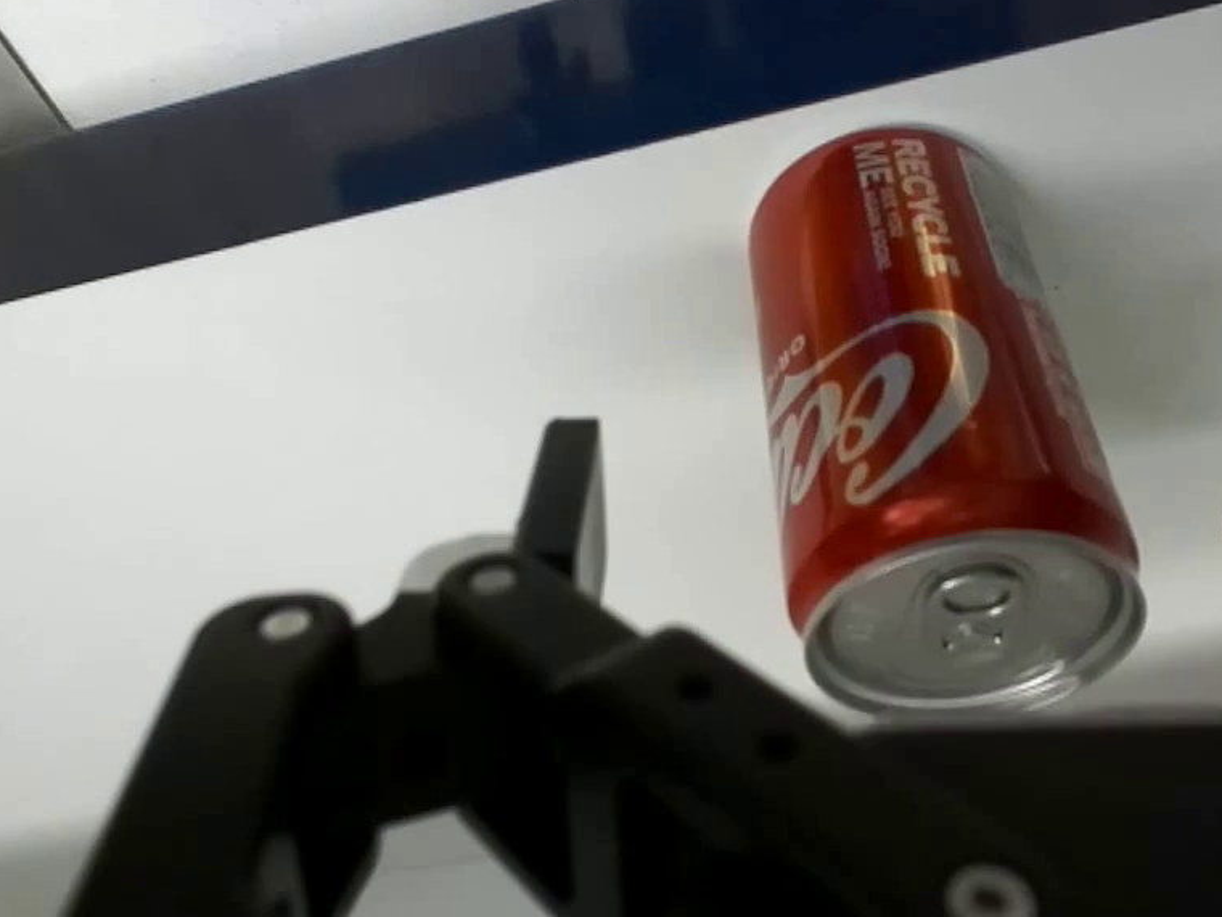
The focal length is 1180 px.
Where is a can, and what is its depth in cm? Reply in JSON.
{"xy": [954, 528], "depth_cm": 17.6}
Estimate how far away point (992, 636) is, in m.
0.191
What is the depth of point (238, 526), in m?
0.318
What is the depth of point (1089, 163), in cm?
24.9
